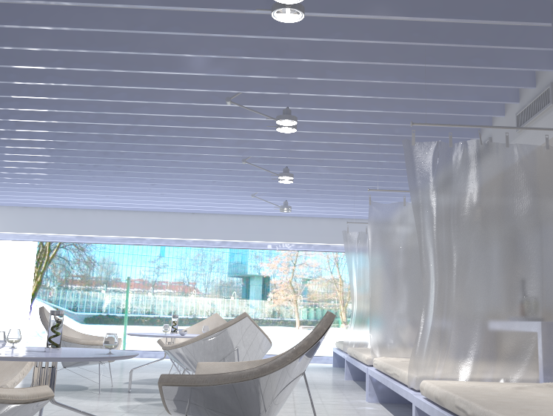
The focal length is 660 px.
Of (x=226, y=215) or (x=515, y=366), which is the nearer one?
(x=515, y=366)

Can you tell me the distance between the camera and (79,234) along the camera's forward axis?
11382 millimetres

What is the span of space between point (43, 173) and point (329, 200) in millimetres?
4074

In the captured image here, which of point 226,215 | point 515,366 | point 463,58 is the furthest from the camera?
point 226,215

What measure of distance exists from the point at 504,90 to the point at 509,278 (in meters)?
1.81

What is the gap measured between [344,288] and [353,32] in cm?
927

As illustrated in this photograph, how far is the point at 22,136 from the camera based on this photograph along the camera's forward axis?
693 centimetres

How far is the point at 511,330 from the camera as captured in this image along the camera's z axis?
3.98 metres

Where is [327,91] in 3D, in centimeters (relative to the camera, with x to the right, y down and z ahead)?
(40, -92, 515)

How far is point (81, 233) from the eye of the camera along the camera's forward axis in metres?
11.4

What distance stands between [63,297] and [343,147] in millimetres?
8138

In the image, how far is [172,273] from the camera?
13028mm

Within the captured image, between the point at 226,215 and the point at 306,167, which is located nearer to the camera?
the point at 306,167

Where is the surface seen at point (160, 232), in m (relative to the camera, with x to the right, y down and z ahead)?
(-1.99, 0.41, 11.37)

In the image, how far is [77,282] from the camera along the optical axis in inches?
513

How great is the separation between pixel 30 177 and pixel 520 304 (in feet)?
23.0

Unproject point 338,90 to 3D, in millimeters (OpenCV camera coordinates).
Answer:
(492, -925, 5144)

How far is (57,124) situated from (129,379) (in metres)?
2.58

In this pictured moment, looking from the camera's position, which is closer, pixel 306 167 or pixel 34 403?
pixel 34 403

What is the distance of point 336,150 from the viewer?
6.86 metres

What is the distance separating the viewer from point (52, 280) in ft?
42.8

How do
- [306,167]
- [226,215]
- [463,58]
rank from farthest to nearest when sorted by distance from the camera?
[226,215] → [306,167] → [463,58]

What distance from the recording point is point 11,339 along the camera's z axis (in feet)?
10.5
